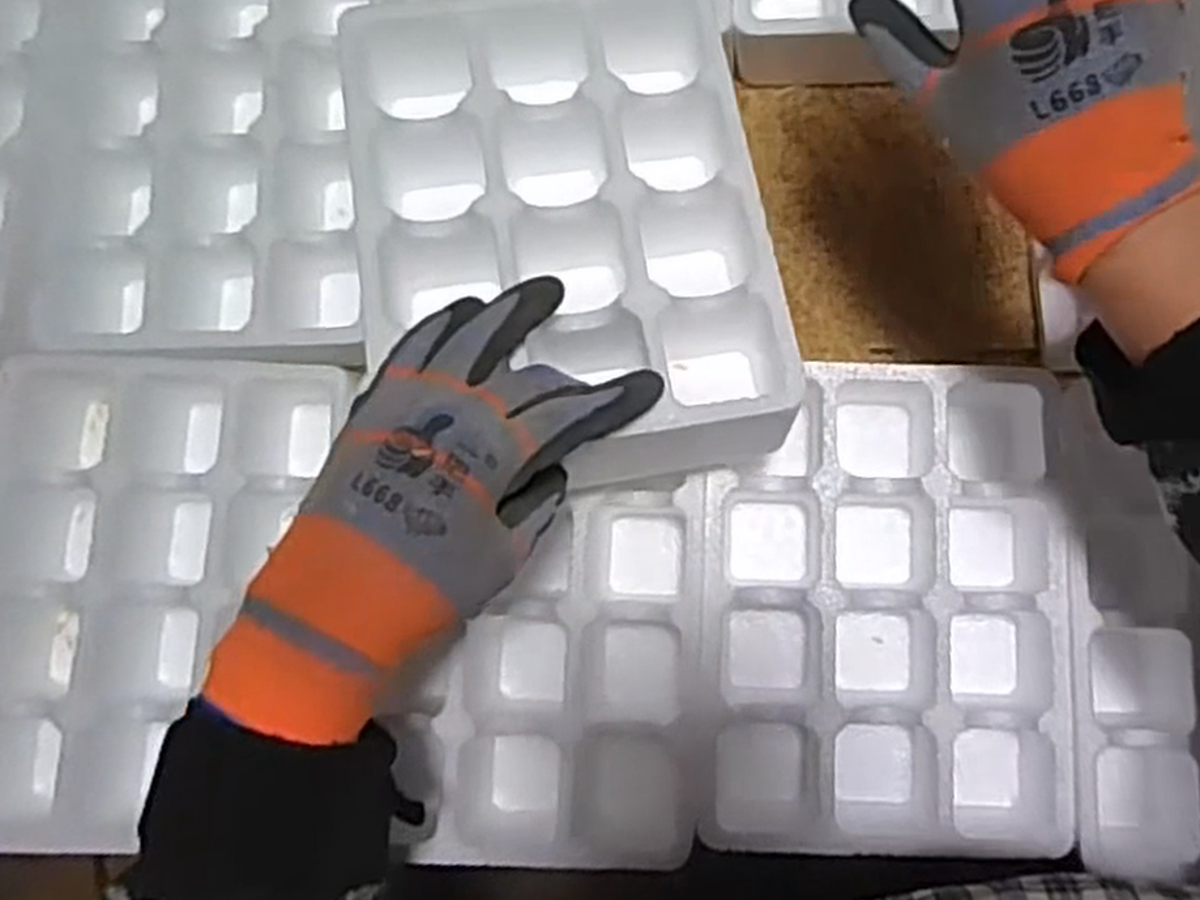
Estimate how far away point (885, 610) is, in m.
0.516
